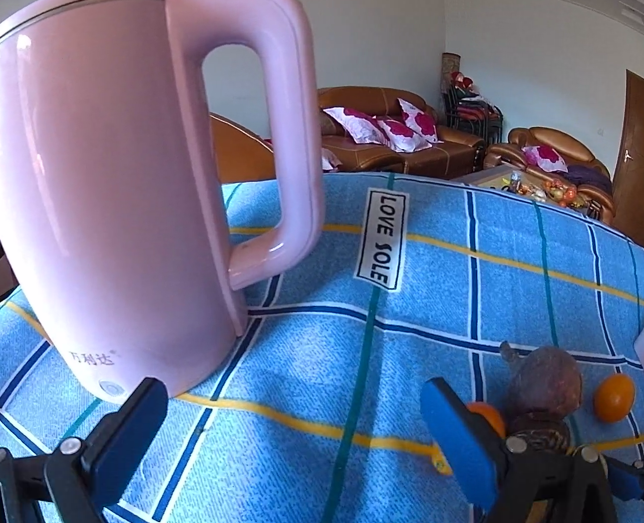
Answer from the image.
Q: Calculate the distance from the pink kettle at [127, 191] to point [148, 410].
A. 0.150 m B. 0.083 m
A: B.
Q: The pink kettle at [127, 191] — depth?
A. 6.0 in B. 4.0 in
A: B.
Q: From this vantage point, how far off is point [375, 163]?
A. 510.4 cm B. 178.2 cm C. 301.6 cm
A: B.
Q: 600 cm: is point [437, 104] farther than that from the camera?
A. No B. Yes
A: A.
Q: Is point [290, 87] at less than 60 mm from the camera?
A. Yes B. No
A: B.
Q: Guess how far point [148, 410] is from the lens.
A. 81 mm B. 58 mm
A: A.
